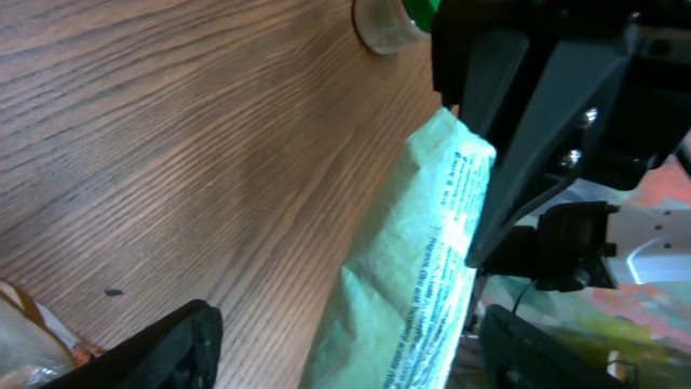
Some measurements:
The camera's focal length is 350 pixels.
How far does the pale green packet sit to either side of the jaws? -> right by 10 mm
